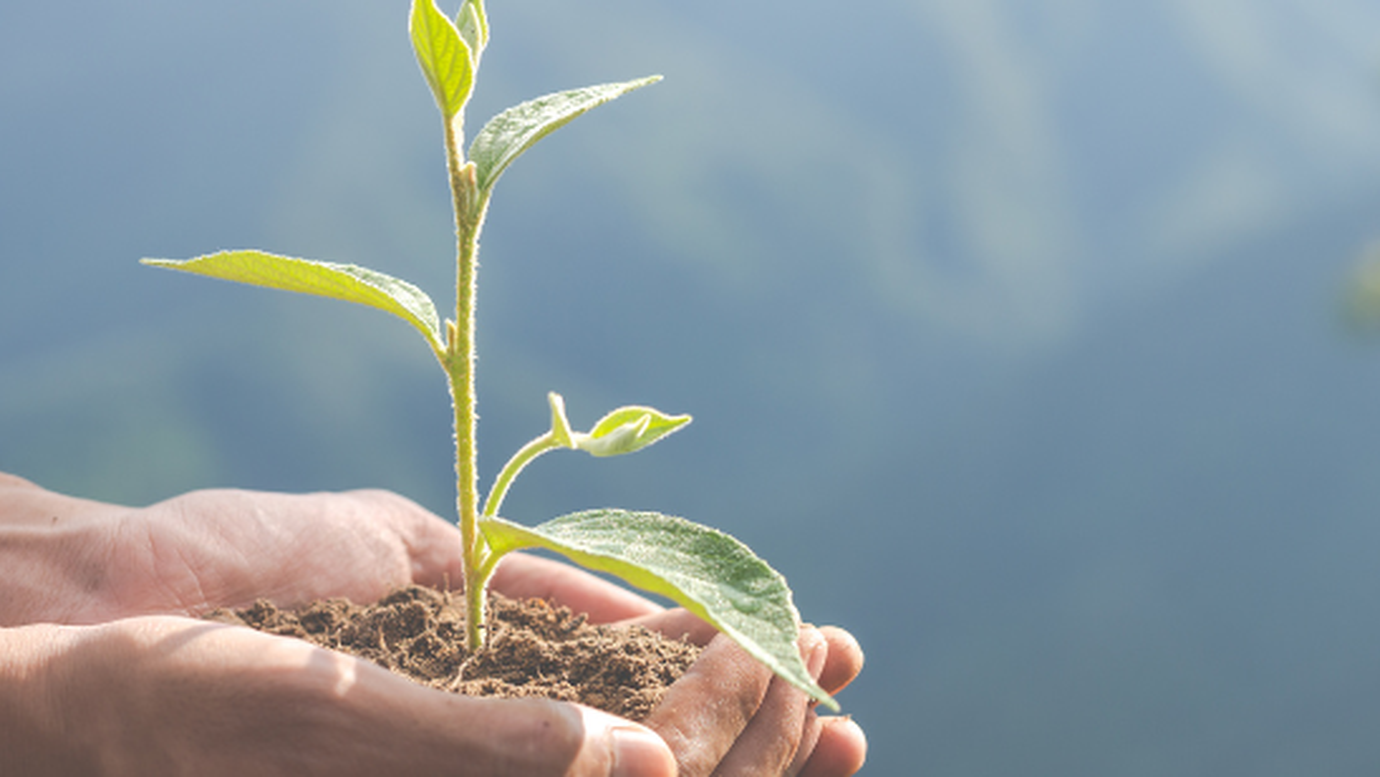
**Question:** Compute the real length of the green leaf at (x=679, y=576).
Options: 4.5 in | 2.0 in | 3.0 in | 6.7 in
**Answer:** 3.0 in

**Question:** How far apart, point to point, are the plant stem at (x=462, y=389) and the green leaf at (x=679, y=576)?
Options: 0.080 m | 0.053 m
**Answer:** 0.080 m

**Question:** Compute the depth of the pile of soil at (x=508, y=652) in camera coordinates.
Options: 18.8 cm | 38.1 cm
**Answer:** 38.1 cm

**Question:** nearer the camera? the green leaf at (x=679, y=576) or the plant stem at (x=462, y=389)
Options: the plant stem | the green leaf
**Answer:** the green leaf

